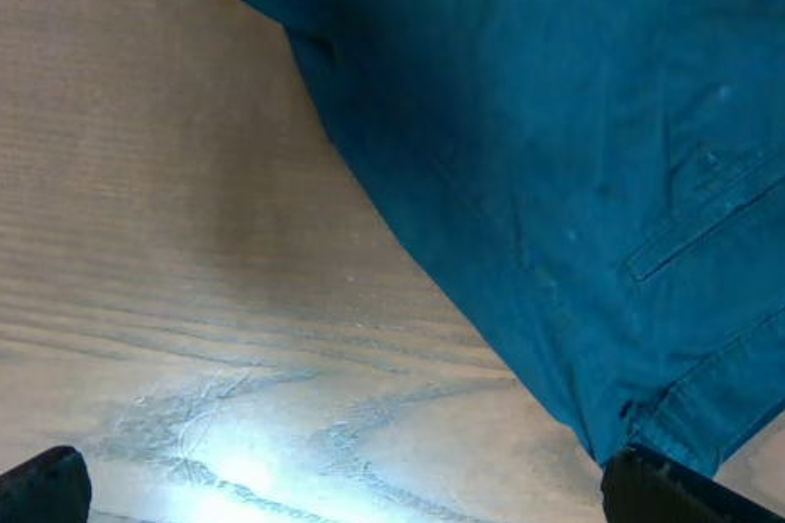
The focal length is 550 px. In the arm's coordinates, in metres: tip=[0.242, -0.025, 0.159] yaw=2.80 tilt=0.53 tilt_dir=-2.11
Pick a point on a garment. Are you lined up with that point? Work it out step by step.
Garment: pixel (606, 132)
Where the gripper would land: (306, 370)
Gap right in the picture ≈ 0.152 m
Gap up in the picture ≈ 0.122 m
Picture right, in the arm's axes = (cos(yaw), sin(yaw)) = (cos(2.80), sin(2.80)) = (-0.942, 0.335)
Picture up, in the arm's axes = (-sin(yaw), cos(yaw)) = (-0.335, -0.942)
Move = gap right · picture right + gap up · picture up = 0.152 · (-0.942, 0.335) + 0.122 · (-0.335, -0.942) = (-0.184, -0.064) m
Goal = tip + move = (0.242, -0.025) + (-0.184, -0.064) = (0.058, -0.089) m
Length of the move = √((-0.184)² + (-0.064)²) = 0.195 m
Lined up (within 0.02 m)? 0.195 ≥ 0.02, so no
